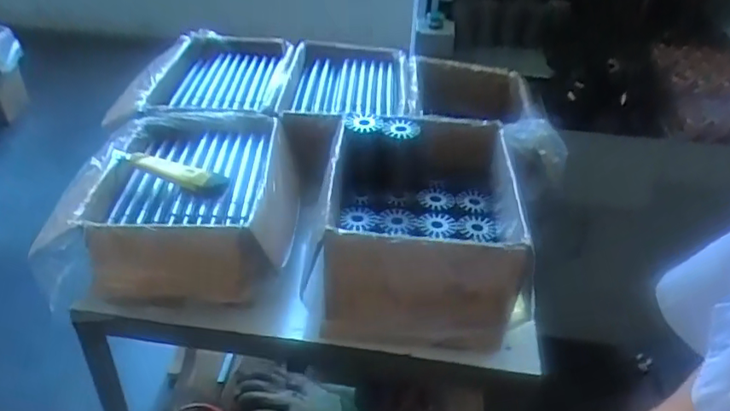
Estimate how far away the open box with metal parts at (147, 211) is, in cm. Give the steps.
Endpoints: (35, 238), (293, 237)
Physical span: about 34.3 cm
Apparent span = sqrt((293 - 35)^2 + (238 - 237)^2) = 258 px
Focal length: about 580 px
Distance from the camera = focal length * physical span / apparent span = 580 * 34.3 / 258 = 77.1 cm
